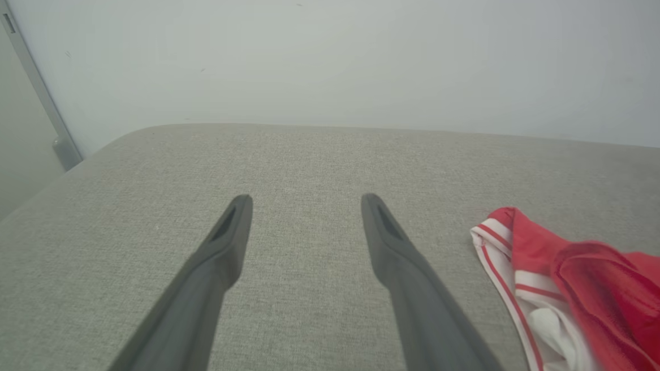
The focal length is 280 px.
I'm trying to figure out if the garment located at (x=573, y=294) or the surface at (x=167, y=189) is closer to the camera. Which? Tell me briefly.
The garment located at (x=573, y=294) is in front.
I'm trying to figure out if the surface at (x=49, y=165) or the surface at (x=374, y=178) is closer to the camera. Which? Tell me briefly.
The surface at (x=374, y=178) is in front.
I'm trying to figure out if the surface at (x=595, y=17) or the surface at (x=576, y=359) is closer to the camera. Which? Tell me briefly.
The surface at (x=576, y=359) is in front.
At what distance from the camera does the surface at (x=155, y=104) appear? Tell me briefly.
62.4 centimetres, roughly.
